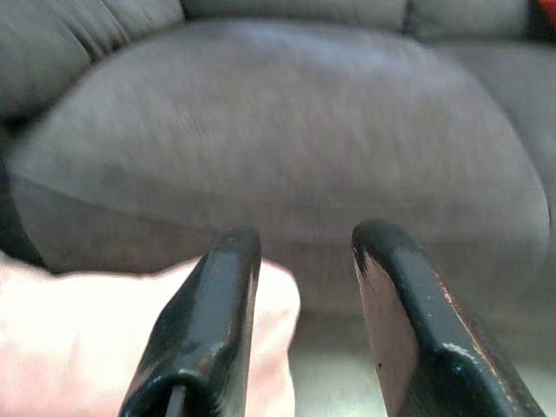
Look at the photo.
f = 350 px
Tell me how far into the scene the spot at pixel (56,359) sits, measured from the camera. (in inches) 11.0 inches
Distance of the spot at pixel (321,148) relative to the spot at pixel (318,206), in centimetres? 5.3 centimetres
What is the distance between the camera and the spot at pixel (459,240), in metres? 0.333 metres
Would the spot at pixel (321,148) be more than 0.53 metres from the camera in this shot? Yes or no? No
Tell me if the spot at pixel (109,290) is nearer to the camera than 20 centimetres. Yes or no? No
